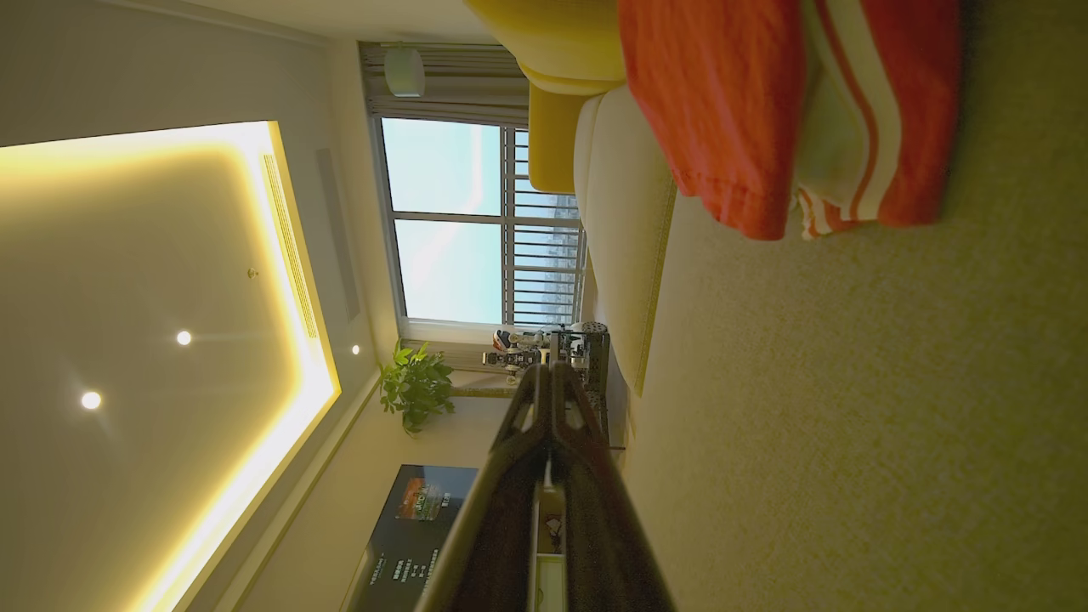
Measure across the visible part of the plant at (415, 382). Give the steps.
Actual size ≈ 72.0 cm
Edges: (414, 353), (419, 431)
Size in pixels = sqrt((419 - 414)^2 + (431 - 353)^2) = 78 px
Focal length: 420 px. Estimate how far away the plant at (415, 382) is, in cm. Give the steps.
Distance = focal length * actual size / size in pixels = 420 * 72.0 / 78 = 387.7 cm
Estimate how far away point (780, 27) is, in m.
0.132
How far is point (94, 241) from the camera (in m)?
1.731
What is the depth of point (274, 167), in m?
2.788
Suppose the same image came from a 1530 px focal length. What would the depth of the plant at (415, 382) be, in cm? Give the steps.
Distance = focal length * actual size / size in pixels = 1530 * 72.0 / 78 = 1412.3 cm
